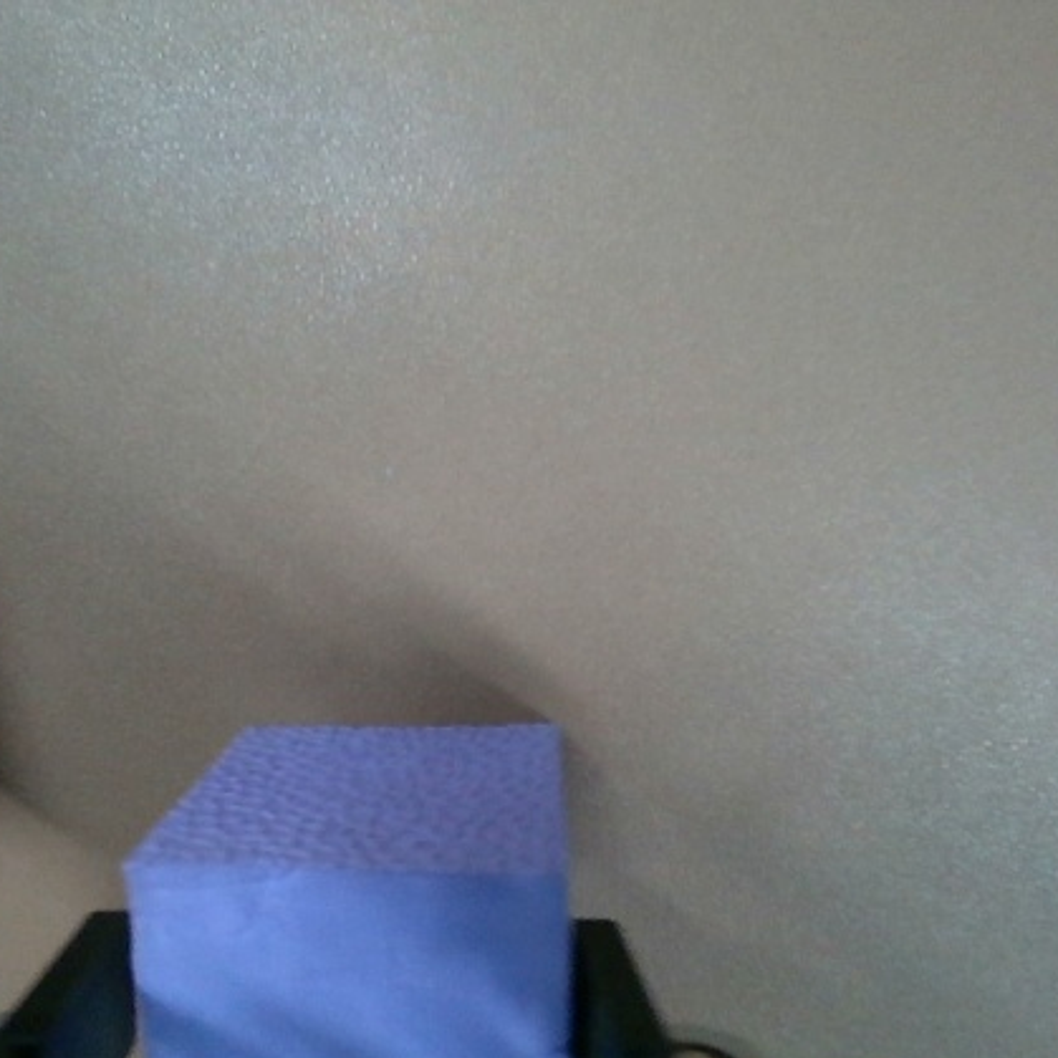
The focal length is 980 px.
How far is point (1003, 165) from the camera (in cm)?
15.4
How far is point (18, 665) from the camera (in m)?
0.19
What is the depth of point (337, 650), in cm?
18.2
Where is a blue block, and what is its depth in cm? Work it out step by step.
Location: (352, 897)
Edge pixels: (137, 976), (566, 965)
Span in the image = √((566 - 137)² + (976 - 965)²) = 429 px
True span ≈ 5.5 cm
Depth = focal length × true span / span in the image = 980 × 5.5 / 429 = 12.6 cm
